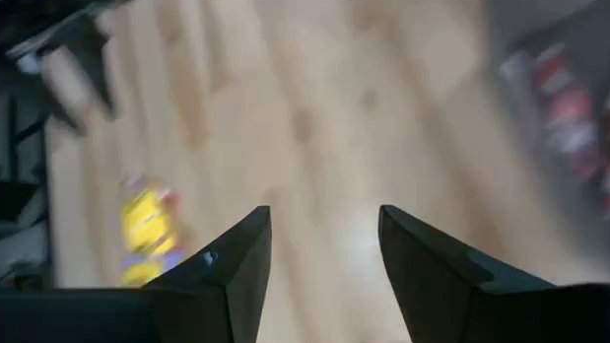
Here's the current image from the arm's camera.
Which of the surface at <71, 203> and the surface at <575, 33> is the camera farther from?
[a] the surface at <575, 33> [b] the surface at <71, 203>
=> b
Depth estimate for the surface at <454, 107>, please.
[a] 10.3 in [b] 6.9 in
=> a
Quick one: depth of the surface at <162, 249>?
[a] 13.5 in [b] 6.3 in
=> a
